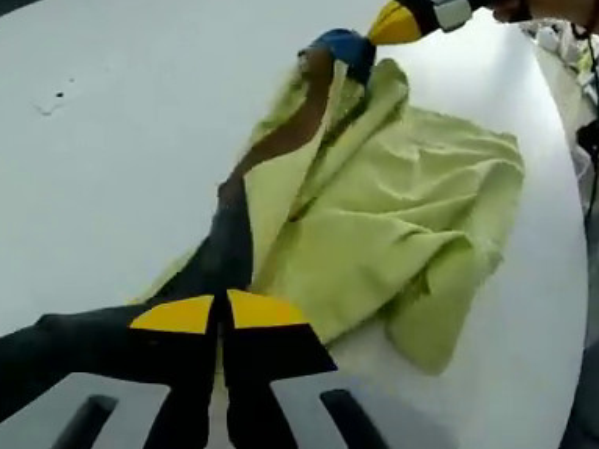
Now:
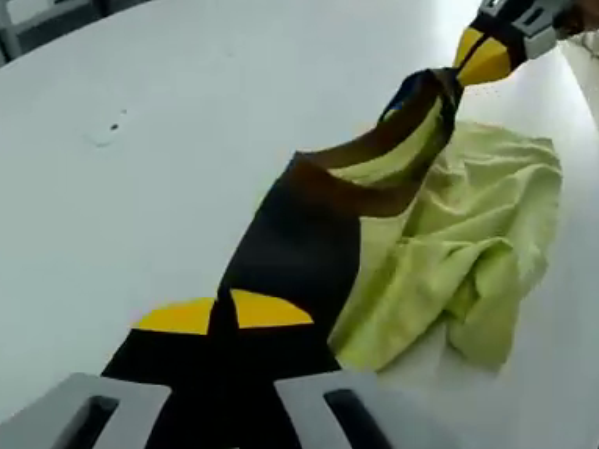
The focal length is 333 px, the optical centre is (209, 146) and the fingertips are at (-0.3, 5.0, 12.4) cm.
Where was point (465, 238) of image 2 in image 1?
[413, 225]
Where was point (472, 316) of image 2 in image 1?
[415, 310]
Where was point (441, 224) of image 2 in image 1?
[385, 206]
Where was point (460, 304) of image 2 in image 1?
[407, 295]
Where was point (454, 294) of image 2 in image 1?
[406, 284]
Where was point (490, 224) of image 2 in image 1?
[443, 214]
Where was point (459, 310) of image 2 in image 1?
[403, 301]
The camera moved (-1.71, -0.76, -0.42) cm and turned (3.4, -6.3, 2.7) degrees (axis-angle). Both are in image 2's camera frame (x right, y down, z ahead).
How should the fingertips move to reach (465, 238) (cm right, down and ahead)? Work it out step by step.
Match in image 1: (413, 225)
Lens distortion: too large to triangulate
Depth by eye ≈ 17.9 cm
Right of the camera ≈ 18.3 cm
Down from the camera ≈ 6.6 cm
From the fingertips = (right, down, depth) − fingertips = (18.3, 6.6, 17.9) − (-0.3, 5.0, 12.4) = (18.6, 1.6, 5.5) cm
Between the fingers? no
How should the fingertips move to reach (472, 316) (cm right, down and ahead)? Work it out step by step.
Match in image 1: (415, 310)
Lens distortion: too large to triangulate
Depth by eye ≈ 11.3 cm
Right of the camera ≈ 13.4 cm
Down from the camera ≈ 8.7 cm
From the fingertips = (right, down, depth) − fingertips = (13.4, 8.7, 11.3) − (-0.3, 5.0, 12.4) = (13.7, 3.7, -1.1) cm
Between the fingers? no
